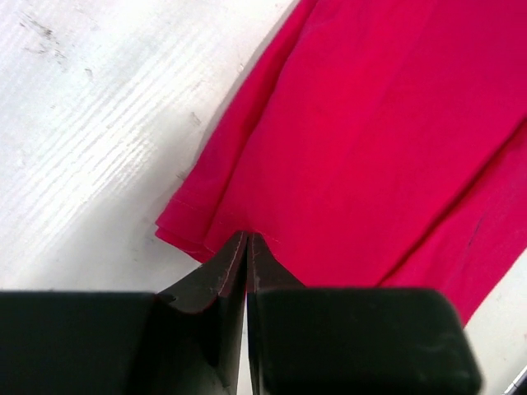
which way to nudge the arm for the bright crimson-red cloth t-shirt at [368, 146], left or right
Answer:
right
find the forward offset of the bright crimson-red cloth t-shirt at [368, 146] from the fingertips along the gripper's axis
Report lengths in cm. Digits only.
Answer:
6.3
